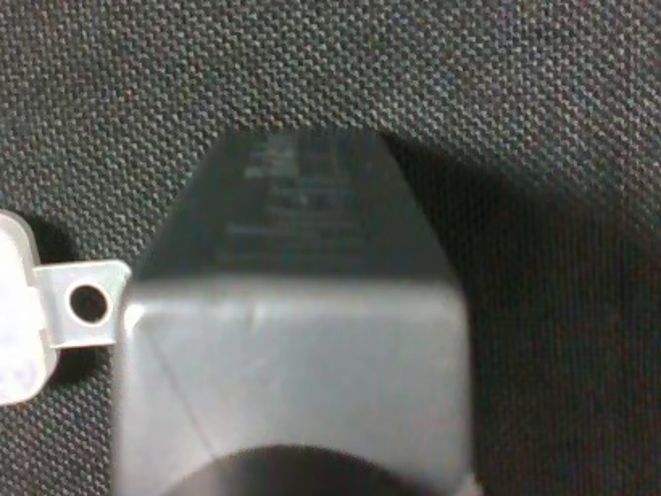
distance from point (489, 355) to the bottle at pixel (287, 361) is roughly 115 millimeters
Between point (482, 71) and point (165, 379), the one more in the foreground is point (165, 379).
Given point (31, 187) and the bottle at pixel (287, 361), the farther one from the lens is point (31, 187).
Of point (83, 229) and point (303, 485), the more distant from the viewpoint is point (83, 229).
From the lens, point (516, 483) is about 206 millimeters away.
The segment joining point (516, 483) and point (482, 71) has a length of 85 millimeters.
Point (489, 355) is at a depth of 199 millimeters.
